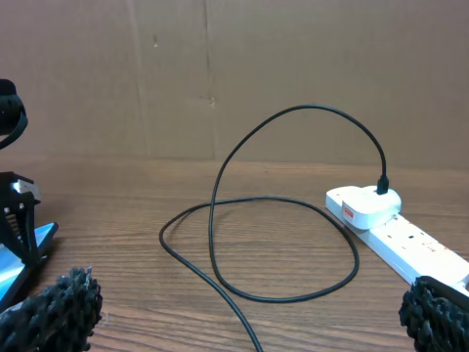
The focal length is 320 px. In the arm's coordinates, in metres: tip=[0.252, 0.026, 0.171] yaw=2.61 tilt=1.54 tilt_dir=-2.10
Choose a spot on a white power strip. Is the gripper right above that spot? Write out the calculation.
White power strip: pixel (419, 258)
Spot straight below the gripper: below the picture
Error right in the picture ≈ 0.168 m
Error up in the picture ≈ 0.193 m
Picture right, in the arm's axes = (cos(yaw), sin(yaw)) = (cos(2.61), sin(2.61)) = (-0.862, 0.507)
Picture up, in the arm's axes = (-sin(yaw), cos(yaw)) = (-0.507, -0.862)
Move = error right × picture right + error up × picture up = 0.168 × (-0.862, 0.507) + 0.193 × (-0.507, -0.862) = (-0.243, -0.081) m
Goal = tip + move = (0.252, 0.026) + (-0.243, -0.081) = (0.009, -0.055) m
Length of the move = √((-0.243)² + (-0.081)²) = 0.256 m
Lined up (within 0.02 m)? 0.256 ≥ 0.02, so no
